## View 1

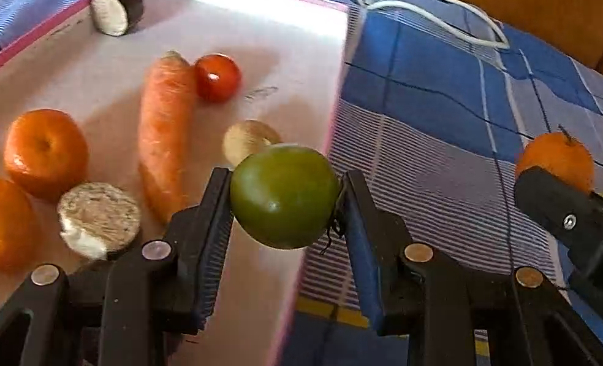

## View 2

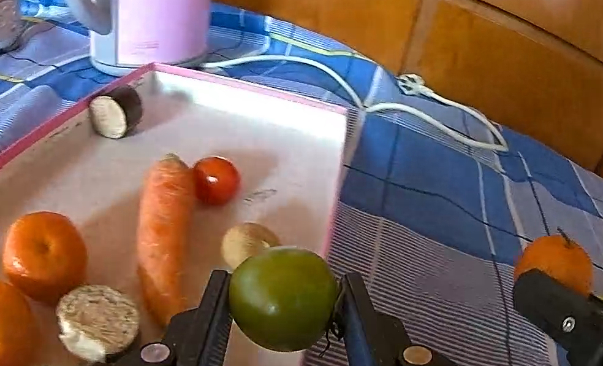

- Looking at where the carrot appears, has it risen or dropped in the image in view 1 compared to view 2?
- Risen.
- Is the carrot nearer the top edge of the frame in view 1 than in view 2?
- Yes.
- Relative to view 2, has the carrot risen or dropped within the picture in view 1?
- Risen.
